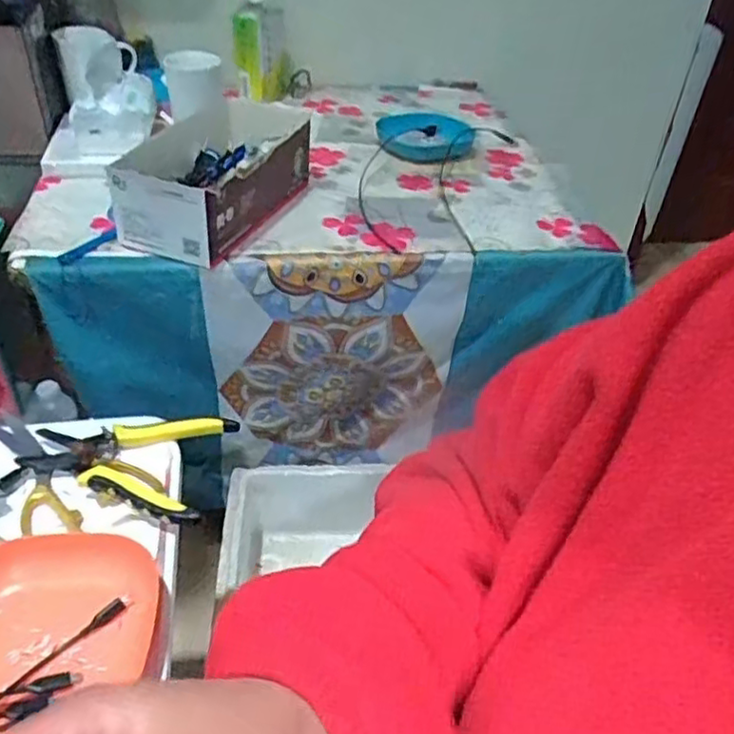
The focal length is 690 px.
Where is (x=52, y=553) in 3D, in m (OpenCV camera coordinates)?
(-0.213, 0.127, 0.465)

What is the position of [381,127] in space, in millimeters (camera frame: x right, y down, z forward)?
(22, -351, 1006)

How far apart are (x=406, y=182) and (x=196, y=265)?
331 millimetres

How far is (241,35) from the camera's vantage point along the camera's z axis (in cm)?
101.9

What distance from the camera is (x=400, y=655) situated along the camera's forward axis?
0.272 metres

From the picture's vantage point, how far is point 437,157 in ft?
3.227

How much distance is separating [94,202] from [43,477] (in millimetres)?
398

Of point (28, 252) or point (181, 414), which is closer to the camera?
point (28, 252)

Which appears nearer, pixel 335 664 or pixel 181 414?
pixel 335 664

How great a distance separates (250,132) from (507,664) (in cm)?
78.3

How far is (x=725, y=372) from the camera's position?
24.7 centimetres

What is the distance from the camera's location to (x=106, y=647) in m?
0.440

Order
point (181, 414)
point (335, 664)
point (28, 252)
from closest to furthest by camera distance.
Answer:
point (335, 664) < point (28, 252) < point (181, 414)

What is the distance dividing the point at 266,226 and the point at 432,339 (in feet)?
0.847

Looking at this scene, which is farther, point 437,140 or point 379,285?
point 437,140

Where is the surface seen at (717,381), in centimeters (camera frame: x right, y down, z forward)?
(12.7, 0.5, 24.8)

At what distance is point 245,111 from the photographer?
878 millimetres

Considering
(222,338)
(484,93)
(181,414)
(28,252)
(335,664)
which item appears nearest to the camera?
(335,664)

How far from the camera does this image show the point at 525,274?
2.781 feet

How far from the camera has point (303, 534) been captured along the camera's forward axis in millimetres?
1085

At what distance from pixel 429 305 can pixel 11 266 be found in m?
0.470

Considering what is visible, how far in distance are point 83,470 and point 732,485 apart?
468 mm

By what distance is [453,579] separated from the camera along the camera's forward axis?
12.59 inches
